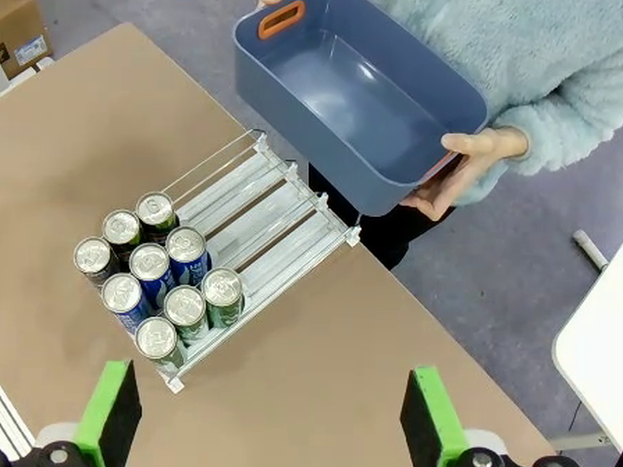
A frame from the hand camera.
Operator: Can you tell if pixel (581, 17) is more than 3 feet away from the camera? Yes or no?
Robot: No
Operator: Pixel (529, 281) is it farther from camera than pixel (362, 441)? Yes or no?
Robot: Yes
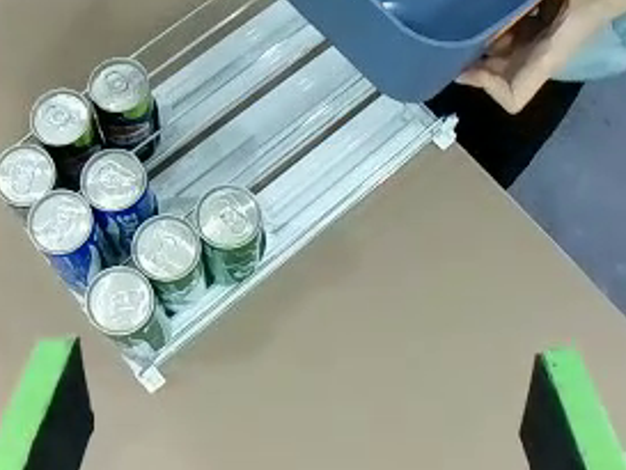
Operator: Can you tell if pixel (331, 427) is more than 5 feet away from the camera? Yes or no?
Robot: No
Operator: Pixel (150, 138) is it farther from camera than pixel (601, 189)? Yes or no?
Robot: No
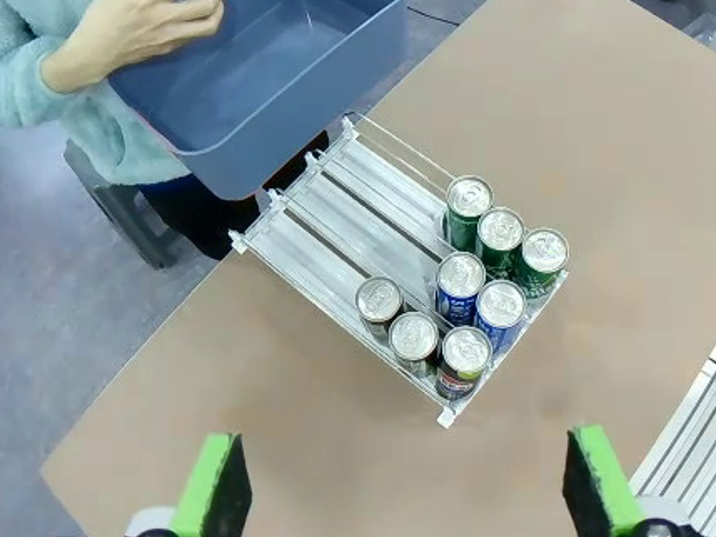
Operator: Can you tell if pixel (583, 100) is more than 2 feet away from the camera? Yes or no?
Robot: Yes
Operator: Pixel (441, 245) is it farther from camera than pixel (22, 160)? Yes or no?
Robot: No
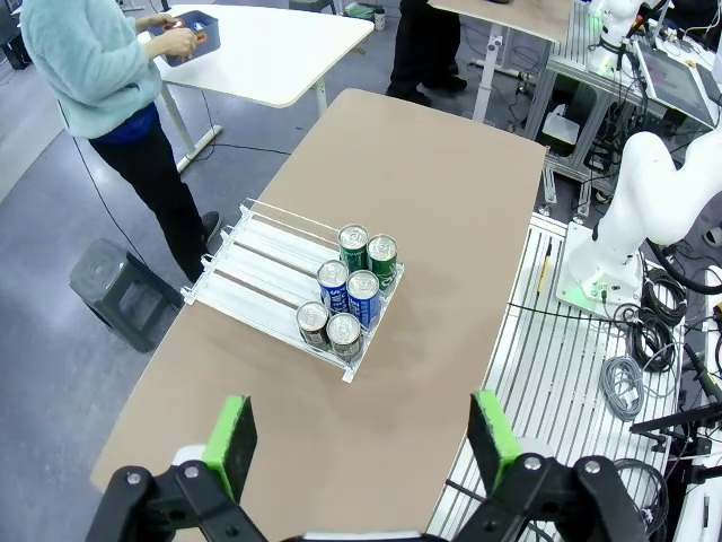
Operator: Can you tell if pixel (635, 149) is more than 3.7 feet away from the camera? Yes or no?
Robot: No
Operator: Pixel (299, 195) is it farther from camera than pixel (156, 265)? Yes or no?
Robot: No
